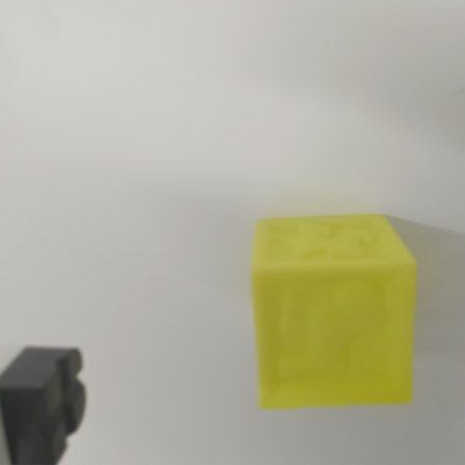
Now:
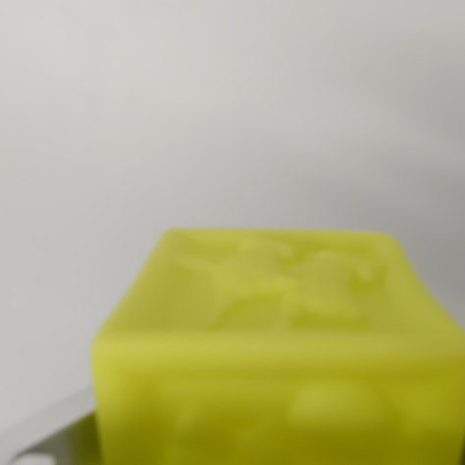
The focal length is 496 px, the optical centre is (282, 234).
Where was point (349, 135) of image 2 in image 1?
[431, 208]
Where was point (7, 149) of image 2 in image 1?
out of view
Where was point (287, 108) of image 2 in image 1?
[322, 170]
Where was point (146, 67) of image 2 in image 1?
[72, 117]
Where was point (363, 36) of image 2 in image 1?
[453, 37]
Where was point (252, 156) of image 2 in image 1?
hidden
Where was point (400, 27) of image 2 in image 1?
out of view
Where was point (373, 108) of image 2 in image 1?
out of view
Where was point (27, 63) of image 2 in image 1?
out of view
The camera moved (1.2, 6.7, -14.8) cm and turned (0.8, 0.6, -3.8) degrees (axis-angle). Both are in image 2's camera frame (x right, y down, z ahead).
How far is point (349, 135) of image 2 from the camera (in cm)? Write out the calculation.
Match in image 1: (431, 208)
Lens distortion: small
Corrected for the turn = (431, 208) rotated by (-0.8, -0.6, 3.8) degrees = (426, 225)
Shift in y = 225 - 135 = 90 px
Pixels from centre = 225 - 234 = -9 px
Depth = (focal length · move down - pixels from centre · move ahead) / shift = (496 · 6.7 - (-9) · (-14.8)) / 90 = (3323.2 - 133.2) / 90 = 3190 / 90 = 35.4 cm
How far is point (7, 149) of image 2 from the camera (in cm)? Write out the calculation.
Match in image 1: out of view, so can't triangulate
Depth by eye ≈ 36.3 cm
